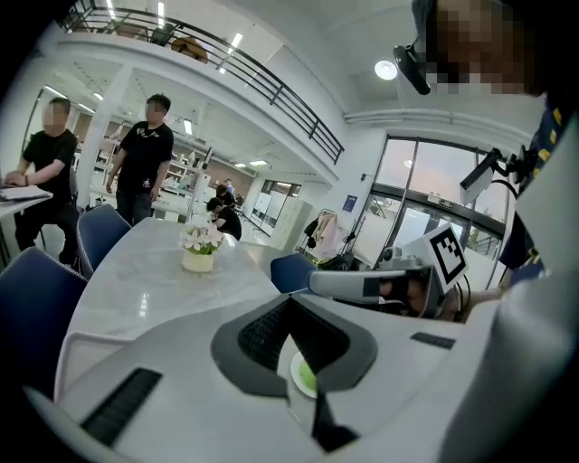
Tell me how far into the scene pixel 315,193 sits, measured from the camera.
That's 14.5 ft.

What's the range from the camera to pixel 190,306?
Roughly 1.1 ft from the viewpoint.

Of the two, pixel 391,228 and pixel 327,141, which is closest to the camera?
That would be pixel 391,228.

